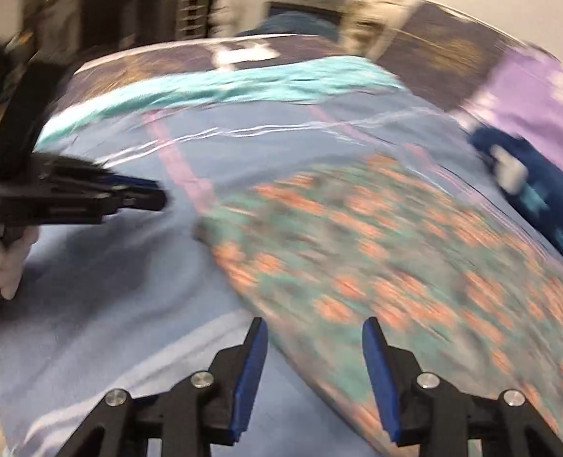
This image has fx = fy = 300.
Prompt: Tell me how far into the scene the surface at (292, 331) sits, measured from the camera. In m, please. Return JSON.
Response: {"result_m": 0.166}

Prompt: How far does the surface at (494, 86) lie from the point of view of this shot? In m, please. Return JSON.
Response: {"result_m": 0.816}

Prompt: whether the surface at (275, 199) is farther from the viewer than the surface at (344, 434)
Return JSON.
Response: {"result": true}

